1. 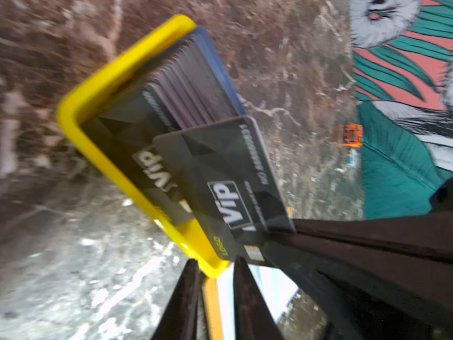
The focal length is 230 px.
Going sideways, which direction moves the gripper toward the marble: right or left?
left
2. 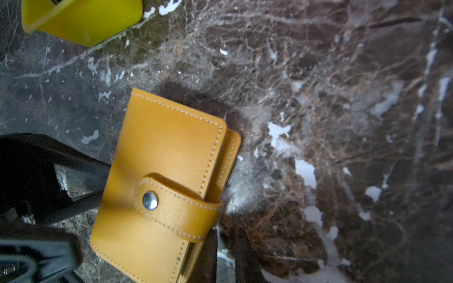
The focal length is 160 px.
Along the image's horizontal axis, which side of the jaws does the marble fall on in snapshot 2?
right
